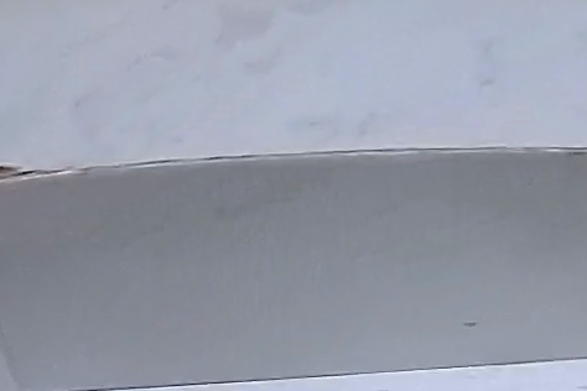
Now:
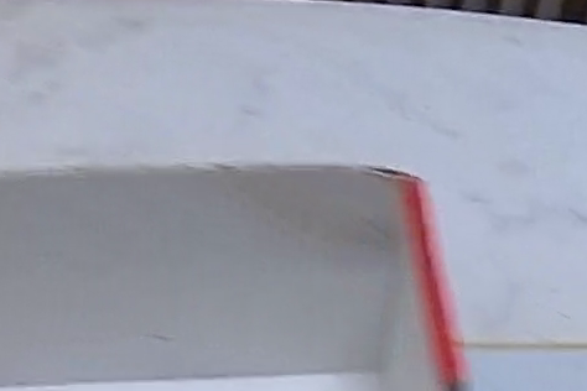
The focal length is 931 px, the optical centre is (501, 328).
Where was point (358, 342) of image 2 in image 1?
out of view
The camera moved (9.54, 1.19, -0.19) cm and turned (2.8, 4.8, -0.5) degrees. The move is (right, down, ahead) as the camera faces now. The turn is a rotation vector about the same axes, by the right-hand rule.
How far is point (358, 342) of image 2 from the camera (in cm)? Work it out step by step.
In image 1: out of view, so can't triangulate
Estimated depth ≈ 38.3 cm
